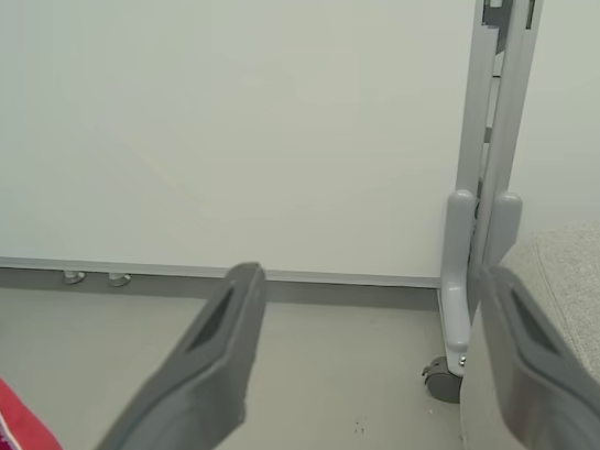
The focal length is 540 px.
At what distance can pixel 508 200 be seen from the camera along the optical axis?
766mm

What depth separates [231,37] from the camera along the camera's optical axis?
73.6 cm

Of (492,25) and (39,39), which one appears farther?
(39,39)

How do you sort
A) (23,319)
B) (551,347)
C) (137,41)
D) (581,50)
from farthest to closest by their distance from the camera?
(23,319) > (137,41) > (581,50) > (551,347)

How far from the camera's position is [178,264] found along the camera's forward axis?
0.924 m

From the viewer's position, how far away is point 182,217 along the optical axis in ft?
2.889

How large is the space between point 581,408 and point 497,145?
2.388ft

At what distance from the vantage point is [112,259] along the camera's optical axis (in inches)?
37.00

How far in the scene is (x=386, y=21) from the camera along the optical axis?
2.282ft

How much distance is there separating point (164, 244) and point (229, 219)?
0.125 meters

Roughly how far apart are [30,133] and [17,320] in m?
0.320

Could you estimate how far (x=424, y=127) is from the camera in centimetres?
75.1

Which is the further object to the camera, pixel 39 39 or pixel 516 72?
pixel 39 39

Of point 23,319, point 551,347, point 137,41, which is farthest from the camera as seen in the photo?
point 23,319

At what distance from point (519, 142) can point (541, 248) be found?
12.38 inches

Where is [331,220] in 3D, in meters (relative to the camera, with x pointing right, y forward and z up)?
(0.051, 0.841, 0.006)

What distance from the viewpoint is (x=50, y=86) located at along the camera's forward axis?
0.809 metres

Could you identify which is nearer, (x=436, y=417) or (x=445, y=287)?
(x=436, y=417)

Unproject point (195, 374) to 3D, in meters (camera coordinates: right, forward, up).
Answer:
(-0.016, 0.084, -0.023)

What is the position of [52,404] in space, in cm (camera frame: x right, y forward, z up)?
(-34.1, 77.1, -24.9)

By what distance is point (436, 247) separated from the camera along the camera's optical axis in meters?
0.836

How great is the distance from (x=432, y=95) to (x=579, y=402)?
27.63 inches

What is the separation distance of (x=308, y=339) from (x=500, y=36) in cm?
52.2
